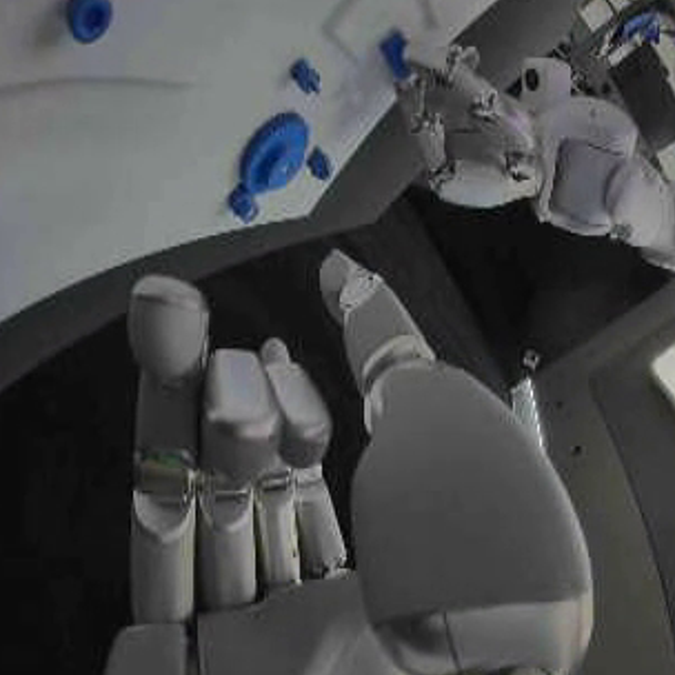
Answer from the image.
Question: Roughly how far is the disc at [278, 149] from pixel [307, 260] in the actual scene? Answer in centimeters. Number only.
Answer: 96.1

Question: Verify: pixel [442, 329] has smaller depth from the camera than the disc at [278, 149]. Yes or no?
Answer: no

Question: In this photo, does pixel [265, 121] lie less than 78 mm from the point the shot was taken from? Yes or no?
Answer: no

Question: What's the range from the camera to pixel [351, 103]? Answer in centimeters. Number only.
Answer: 24.7

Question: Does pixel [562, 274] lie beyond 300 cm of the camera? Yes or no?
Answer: no

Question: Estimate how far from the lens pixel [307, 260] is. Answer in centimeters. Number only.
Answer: 115.5

